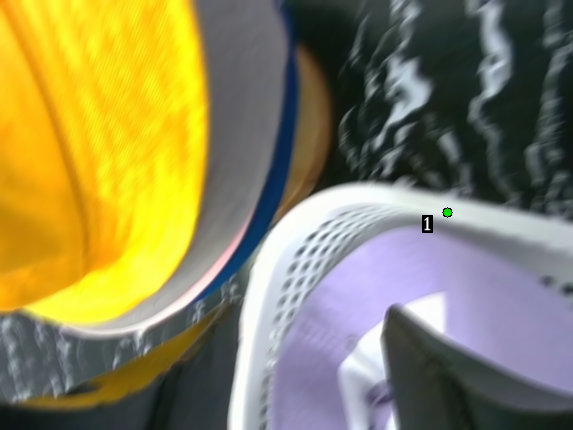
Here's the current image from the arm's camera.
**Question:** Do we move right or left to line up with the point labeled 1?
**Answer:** Right

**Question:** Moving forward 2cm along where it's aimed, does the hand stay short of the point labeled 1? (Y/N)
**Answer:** Y

